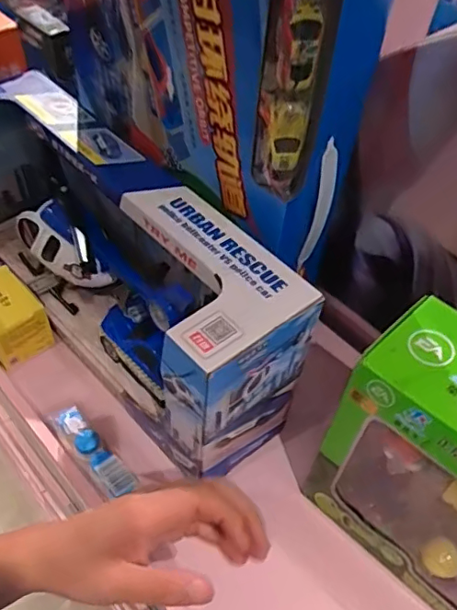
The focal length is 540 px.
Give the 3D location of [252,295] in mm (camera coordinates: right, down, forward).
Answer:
(17, -5, 387)

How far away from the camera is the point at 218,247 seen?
1.370 ft

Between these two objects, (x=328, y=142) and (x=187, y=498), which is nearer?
(x=187, y=498)

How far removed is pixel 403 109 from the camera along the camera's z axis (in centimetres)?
42.6

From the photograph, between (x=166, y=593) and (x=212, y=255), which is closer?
(x=166, y=593)

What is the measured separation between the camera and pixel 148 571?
30.4cm

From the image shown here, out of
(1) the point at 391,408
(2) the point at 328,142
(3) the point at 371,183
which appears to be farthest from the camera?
(3) the point at 371,183

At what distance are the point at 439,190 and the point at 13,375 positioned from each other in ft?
1.432

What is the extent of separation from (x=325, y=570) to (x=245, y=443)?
129mm

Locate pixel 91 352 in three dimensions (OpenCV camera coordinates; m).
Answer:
(-0.142, 0.051, 0.551)

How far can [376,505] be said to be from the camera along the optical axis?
1.430ft

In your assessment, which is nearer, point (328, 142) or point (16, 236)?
point (328, 142)

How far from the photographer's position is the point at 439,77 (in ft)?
1.286

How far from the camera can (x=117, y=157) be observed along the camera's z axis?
19.05 inches

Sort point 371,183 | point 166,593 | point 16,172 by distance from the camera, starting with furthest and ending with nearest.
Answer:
1. point 16,172
2. point 371,183
3. point 166,593

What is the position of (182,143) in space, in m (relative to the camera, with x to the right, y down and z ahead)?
(-0.039, -0.132, 0.474)

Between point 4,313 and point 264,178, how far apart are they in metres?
0.300

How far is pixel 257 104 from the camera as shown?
15.10 inches

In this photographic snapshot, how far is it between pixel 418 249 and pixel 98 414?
336 mm

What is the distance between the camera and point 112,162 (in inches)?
18.96

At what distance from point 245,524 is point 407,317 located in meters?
0.175

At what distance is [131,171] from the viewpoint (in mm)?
471

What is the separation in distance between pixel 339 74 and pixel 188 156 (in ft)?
0.506
